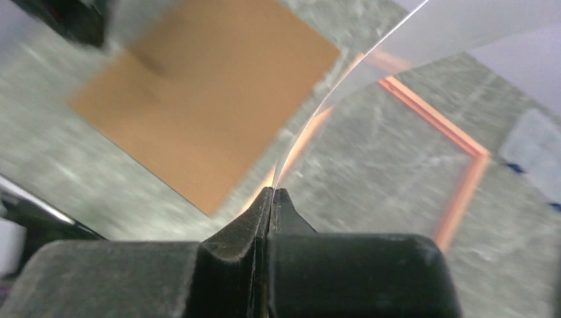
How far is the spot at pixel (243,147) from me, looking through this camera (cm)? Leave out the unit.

51.1

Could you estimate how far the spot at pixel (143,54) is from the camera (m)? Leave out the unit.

0.510

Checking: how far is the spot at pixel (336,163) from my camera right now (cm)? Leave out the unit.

53.5

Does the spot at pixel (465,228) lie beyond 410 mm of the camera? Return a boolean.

true

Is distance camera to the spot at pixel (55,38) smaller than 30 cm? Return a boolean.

false

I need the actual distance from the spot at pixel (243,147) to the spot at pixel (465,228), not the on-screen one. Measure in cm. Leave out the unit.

45.6

